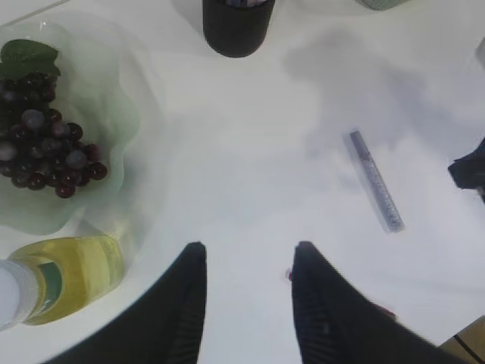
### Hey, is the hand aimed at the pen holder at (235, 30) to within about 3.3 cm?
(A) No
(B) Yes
A

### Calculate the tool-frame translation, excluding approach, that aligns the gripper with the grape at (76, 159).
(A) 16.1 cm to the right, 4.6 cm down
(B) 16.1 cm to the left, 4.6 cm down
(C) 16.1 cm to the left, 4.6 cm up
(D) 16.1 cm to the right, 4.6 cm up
B

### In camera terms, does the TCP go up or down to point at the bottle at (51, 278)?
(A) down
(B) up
A

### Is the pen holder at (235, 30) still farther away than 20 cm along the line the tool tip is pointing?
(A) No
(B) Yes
B

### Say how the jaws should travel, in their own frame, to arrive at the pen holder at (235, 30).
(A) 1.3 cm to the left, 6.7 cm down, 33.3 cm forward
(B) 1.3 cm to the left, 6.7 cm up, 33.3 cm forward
B

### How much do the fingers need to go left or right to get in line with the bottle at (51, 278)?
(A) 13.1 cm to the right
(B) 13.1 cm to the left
B

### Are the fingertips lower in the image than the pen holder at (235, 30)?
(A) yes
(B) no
A

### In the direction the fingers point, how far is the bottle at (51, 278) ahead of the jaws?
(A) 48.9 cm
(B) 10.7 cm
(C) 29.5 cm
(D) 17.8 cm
B

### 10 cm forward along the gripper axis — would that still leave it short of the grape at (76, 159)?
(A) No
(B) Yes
B

